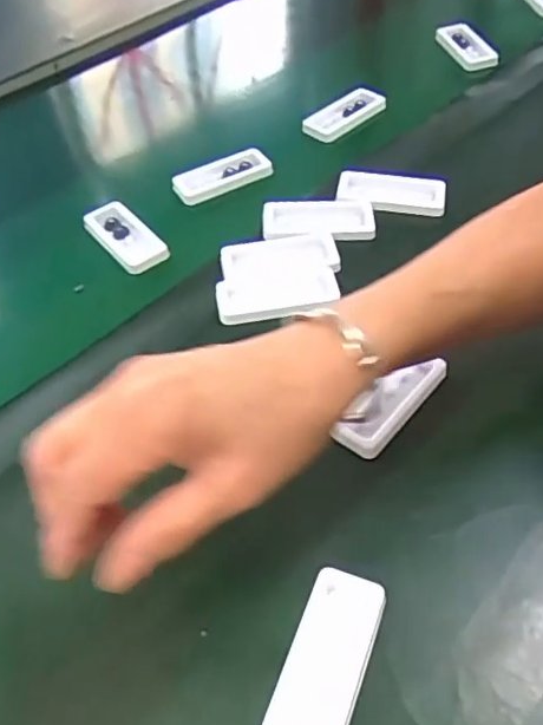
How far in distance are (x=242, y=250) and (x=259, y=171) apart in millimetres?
135

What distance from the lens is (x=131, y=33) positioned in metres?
0.801

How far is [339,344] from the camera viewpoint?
10.25 inches

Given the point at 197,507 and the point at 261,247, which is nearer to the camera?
the point at 197,507

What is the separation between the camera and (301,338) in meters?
0.263

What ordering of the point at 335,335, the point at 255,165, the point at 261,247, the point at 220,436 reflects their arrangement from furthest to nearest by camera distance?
the point at 255,165
the point at 261,247
the point at 335,335
the point at 220,436

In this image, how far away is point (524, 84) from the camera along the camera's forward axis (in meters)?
0.670

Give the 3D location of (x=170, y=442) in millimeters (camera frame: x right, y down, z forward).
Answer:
(-35, 28, 230)

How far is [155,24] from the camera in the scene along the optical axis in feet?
2.660

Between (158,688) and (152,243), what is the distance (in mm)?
329

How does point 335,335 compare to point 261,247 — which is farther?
point 261,247

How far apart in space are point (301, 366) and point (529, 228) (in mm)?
140

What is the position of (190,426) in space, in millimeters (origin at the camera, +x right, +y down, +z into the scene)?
(-28, 22, 230)

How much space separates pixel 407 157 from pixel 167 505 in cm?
54.0

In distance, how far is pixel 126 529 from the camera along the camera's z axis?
246 millimetres

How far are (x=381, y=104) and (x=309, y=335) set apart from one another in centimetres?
47.6

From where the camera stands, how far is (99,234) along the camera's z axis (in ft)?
1.864

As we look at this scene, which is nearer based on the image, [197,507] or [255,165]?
[197,507]

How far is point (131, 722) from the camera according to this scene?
354 millimetres

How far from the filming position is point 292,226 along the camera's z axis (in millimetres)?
521

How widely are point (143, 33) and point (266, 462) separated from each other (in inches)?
28.91

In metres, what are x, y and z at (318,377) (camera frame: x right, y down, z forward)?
(0.018, 0.006, 0.250)

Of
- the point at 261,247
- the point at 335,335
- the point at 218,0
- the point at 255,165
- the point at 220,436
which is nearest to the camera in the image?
the point at 220,436
